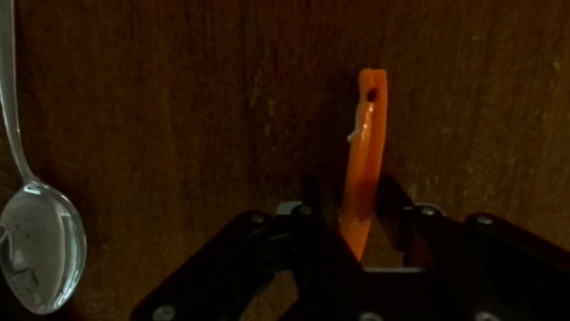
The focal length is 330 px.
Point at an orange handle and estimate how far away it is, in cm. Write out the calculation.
Pixel: (368, 152)
Opposite edges: (348, 161), (381, 167)
Span in pixels = √((381 - 348)² + (167 - 161)²) = 34 px
Physical span ≈ 1.6 cm
Depth = focal length × physical span / span in pixels = 330 × 1.6 / 34 = 15.5 cm
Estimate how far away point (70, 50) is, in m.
0.153
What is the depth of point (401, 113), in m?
0.163
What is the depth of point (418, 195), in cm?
17.6
